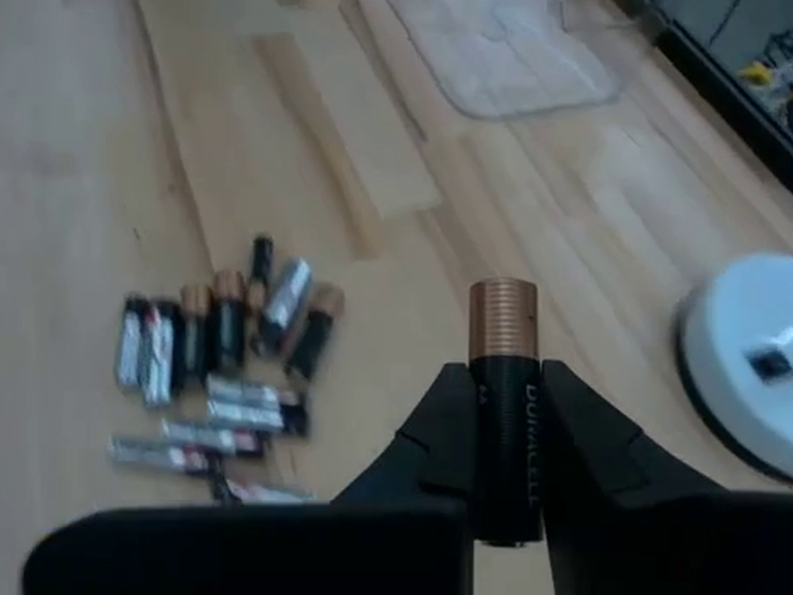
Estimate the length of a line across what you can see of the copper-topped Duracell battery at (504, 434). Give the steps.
Real span ≈ 4.8 cm
Opposite edges: (503, 279), (506, 544)
Span in pixels = √((506 - 503)² + (544 - 279)²) = 265 px
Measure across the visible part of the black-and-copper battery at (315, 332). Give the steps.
Real span ≈ 5.2 cm
Opposite edges: (295, 388), (333, 286)
Span in pixels = √((333 - 295)² + (388 - 286)²) = 109 px
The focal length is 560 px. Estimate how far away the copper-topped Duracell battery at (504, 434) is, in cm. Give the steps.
Distance = focal length · real span / span in pixels = 560 · 4.8 / 265 = 10.1 cm
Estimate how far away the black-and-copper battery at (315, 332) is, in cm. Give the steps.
Distance = focal length · real span / span in pixels = 560 · 5.2 / 109 = 26.7 cm
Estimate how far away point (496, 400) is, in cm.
9.5
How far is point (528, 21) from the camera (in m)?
0.451
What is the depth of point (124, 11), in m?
0.371
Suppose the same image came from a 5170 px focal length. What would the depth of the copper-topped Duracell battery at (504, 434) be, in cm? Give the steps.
Distance = focal length · real span / span in pixels = 5170 · 4.8 / 265 = 93.6 cm
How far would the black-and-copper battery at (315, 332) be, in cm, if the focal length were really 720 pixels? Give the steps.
Distance = focal length · real span / span in pixels = 720 · 5.2 / 109 = 34.3 cm
